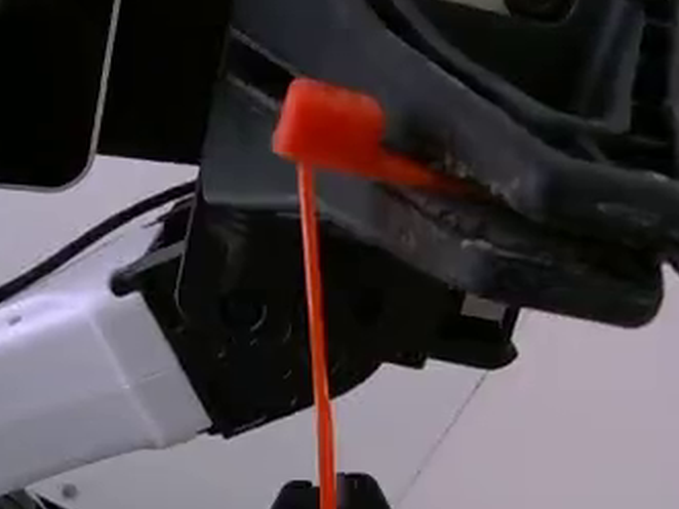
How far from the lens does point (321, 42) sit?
89 mm

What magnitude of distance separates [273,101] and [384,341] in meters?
0.066

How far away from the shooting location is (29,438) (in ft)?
0.777

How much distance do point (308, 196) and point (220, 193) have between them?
0.034 metres

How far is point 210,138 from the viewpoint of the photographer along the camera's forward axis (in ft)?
0.401

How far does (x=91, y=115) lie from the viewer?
0.126 metres

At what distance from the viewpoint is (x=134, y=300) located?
21.6 centimetres

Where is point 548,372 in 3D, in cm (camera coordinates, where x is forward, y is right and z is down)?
(73.7, 19.0, 10.7)

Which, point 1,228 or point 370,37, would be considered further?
point 1,228

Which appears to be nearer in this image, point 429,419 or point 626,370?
point 626,370

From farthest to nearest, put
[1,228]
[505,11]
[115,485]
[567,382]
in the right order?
[115,485]
[1,228]
[567,382]
[505,11]

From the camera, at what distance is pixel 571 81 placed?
11.1 cm

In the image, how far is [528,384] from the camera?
754 millimetres

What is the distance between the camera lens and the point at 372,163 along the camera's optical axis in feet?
0.215

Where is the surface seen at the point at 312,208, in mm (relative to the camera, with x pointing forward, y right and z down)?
(88, -3, -5)

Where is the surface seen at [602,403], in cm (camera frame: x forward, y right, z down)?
(64.1, 20.7, 11.7)

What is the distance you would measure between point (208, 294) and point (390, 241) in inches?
2.78

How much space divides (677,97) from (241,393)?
0.530ft

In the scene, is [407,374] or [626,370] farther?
[407,374]

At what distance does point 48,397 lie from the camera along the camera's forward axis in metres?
0.231

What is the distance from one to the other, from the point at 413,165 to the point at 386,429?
2.602 feet

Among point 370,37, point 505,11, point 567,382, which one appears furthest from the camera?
point 567,382

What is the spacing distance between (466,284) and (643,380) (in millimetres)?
603
